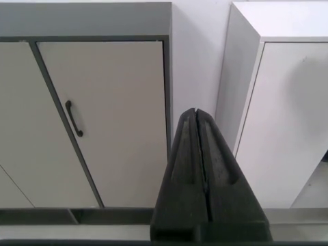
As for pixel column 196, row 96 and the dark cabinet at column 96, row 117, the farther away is pixel column 196, row 96.
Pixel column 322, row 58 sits 16 in from the camera.
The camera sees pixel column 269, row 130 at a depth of 21 in.
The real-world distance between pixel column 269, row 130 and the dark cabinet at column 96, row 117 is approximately 17 in.
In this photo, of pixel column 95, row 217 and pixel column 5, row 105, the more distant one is pixel column 95, row 217.
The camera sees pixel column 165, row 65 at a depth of 17 in.
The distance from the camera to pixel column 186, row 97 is 32 in.
